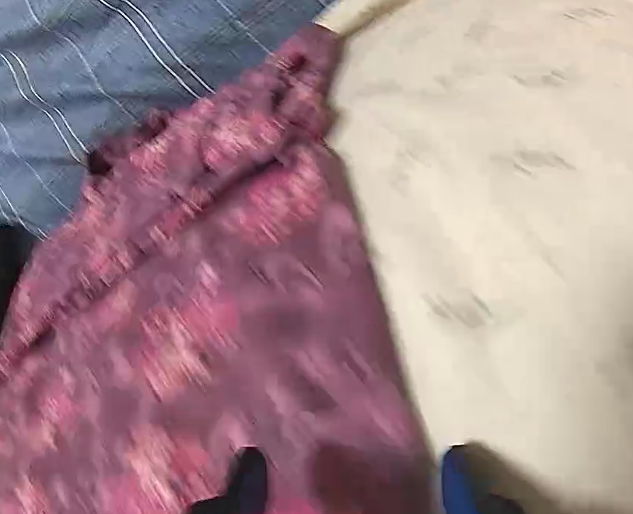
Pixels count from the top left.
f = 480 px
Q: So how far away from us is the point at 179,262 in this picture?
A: ~24.0 centimetres
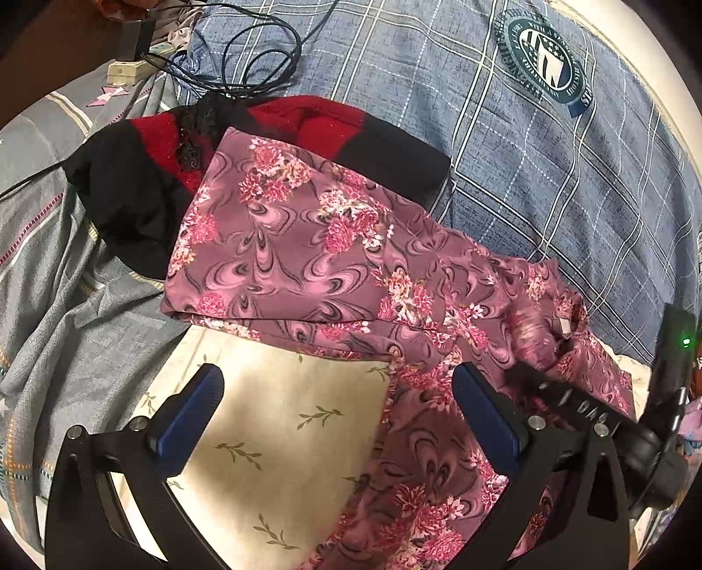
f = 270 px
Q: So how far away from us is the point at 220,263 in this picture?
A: ~16.3 centimetres
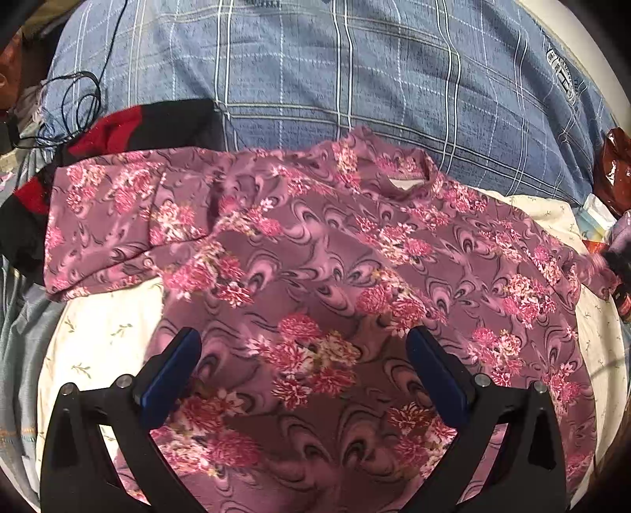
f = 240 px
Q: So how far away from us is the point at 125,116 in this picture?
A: ~20.2 centimetres
